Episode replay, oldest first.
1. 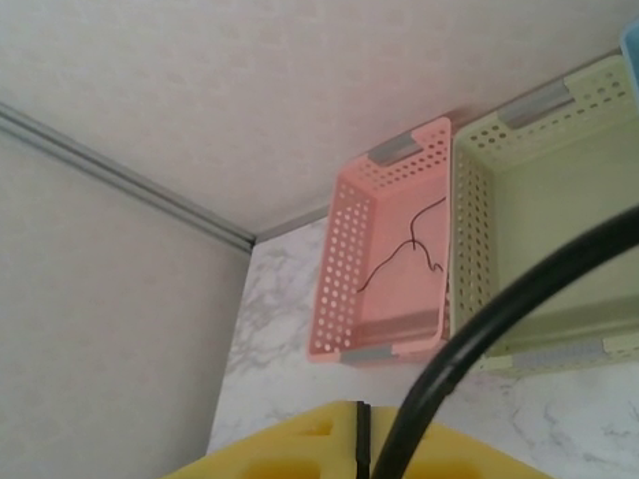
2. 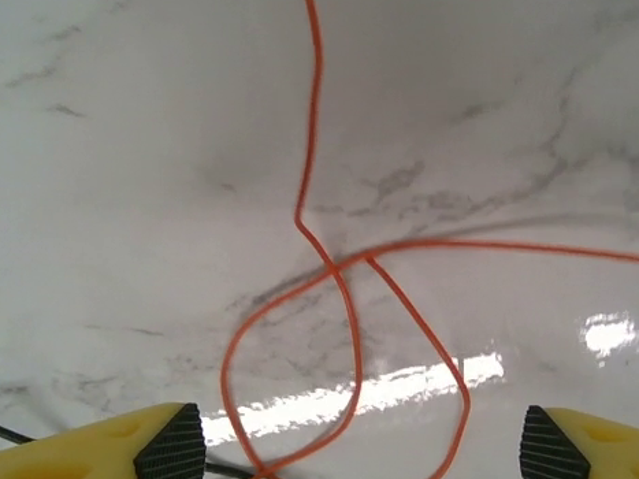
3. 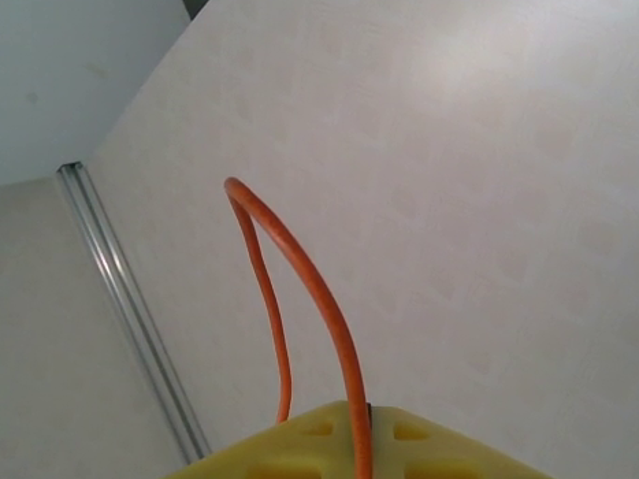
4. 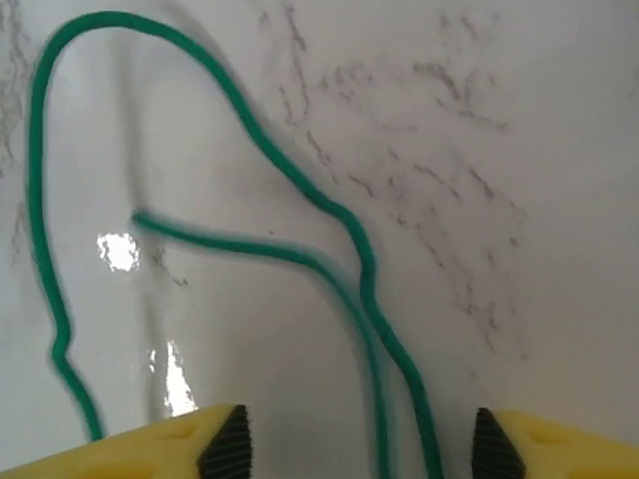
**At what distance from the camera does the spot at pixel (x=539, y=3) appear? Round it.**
It's roughly 4 in from the lens.

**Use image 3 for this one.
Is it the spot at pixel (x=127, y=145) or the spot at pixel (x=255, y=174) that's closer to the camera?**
I'd say the spot at pixel (x=255, y=174).

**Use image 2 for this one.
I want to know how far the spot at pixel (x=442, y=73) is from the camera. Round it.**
It's 5 in away.

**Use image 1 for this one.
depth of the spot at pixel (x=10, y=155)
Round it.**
It's roughly 34 in from the lens.

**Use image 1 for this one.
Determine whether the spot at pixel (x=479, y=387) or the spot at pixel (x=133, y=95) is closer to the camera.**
The spot at pixel (x=479, y=387) is the nearer one.

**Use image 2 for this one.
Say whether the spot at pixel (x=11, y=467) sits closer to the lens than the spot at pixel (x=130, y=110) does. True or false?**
true

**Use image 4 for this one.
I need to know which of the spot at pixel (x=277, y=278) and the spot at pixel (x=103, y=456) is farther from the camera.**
That's the spot at pixel (x=277, y=278).

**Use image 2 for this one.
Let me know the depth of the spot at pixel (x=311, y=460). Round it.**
7 in or so.

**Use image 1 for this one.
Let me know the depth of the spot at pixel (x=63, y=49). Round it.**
Roughly 28 in.

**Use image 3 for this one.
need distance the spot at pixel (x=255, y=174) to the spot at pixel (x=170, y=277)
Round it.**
I get 11 in.

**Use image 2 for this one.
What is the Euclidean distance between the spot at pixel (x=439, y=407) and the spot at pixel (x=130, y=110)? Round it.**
roughly 5 in

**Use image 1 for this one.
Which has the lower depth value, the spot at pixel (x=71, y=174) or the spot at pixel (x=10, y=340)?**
Closer: the spot at pixel (x=10, y=340)

